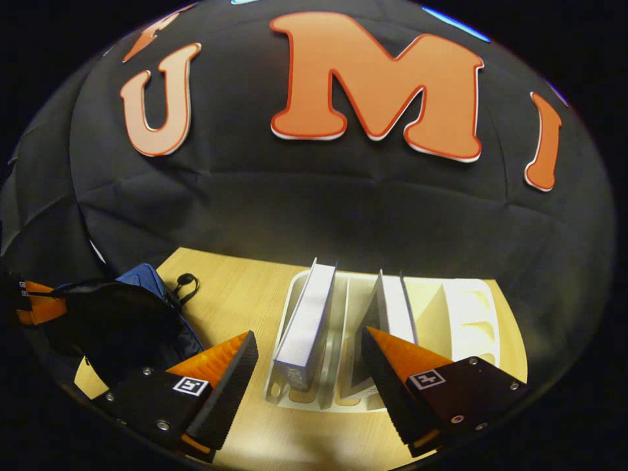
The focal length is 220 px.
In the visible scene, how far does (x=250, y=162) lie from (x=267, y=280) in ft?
1.156

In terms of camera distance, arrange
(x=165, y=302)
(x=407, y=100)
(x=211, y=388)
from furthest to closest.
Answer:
(x=165, y=302), (x=407, y=100), (x=211, y=388)

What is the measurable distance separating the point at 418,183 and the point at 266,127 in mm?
299

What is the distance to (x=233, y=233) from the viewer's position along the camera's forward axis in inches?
20.43

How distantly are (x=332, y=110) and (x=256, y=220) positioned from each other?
12.63 inches

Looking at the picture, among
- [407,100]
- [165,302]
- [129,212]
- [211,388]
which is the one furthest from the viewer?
[129,212]

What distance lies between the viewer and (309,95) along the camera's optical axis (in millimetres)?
265

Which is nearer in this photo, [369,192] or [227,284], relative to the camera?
[369,192]

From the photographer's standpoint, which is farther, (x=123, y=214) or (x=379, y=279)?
(x=123, y=214)

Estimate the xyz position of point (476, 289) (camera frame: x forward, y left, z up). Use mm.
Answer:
(299, -317, -114)

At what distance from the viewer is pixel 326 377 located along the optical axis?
1.044 feet

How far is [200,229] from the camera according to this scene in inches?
20.83

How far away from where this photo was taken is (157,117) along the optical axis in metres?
0.267

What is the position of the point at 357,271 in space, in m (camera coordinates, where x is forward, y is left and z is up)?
(0.565, -0.122, -0.114)

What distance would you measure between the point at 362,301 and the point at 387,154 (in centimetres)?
29.4

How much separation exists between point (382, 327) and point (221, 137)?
0.436 m

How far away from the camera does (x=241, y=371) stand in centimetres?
9.4

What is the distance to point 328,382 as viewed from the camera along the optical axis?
0.308 metres

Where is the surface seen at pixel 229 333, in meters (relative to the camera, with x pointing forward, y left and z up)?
(0.399, 0.190, -0.255)

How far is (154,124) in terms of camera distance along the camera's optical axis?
279 millimetres

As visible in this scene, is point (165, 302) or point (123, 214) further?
point (123, 214)

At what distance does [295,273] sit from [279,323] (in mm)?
177

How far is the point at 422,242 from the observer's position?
444mm
